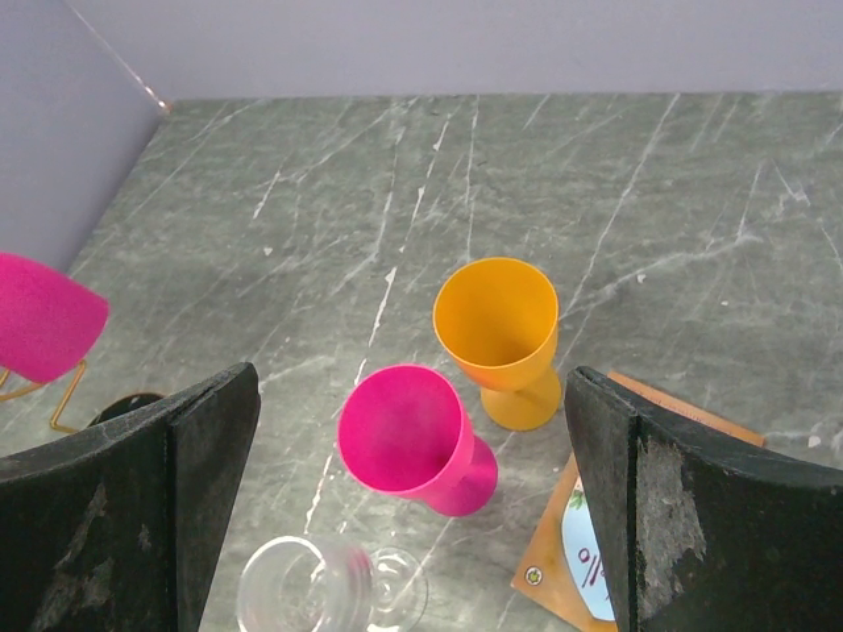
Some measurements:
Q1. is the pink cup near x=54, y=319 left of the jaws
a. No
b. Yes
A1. b.

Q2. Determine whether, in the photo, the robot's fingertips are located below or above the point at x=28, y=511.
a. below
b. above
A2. b.

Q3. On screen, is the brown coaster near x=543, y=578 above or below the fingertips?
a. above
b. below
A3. b.

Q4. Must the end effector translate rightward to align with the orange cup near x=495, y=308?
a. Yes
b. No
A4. a.

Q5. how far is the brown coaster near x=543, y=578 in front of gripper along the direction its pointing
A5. 0.5 inches

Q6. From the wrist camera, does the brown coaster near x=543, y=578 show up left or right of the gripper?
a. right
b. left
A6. a.

